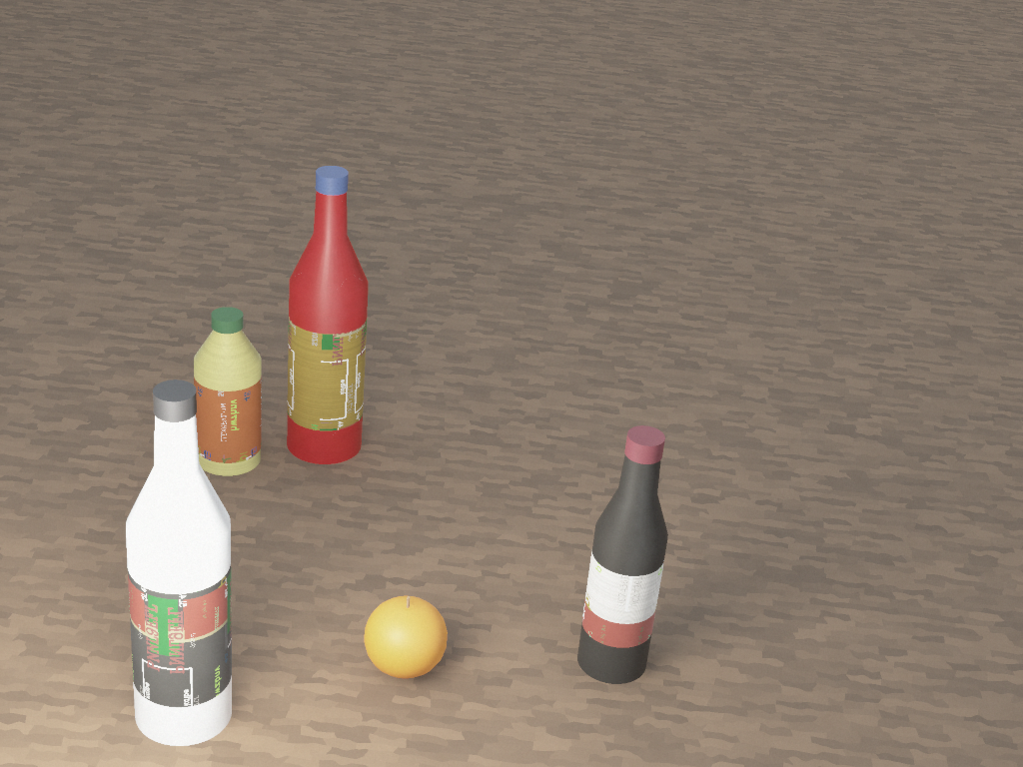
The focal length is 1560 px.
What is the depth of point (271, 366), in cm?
172.5
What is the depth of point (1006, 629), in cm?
143.2
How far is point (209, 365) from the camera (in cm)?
148.1
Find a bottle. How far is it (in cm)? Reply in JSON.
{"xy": [228, 396], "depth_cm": 149.0}
